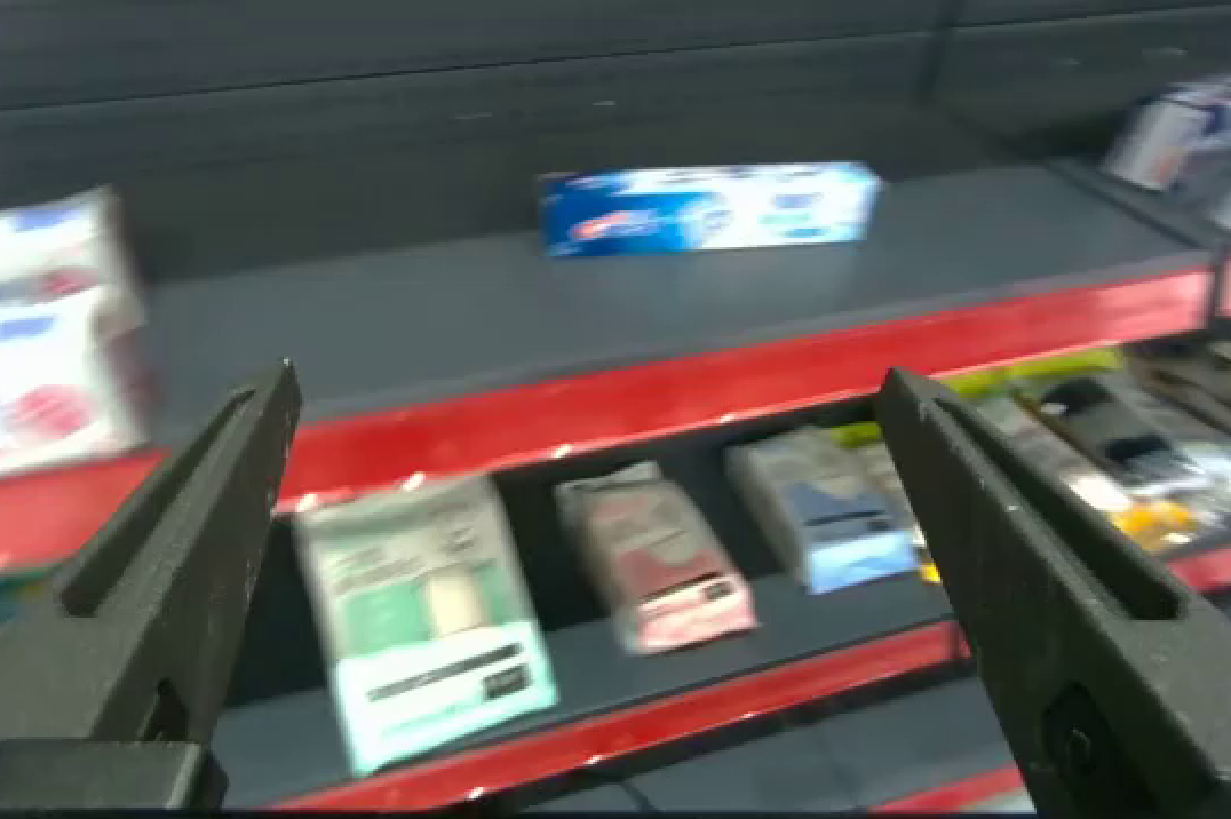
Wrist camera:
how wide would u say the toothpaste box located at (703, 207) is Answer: 4.8cm.
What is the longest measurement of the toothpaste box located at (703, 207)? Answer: 20.2cm.
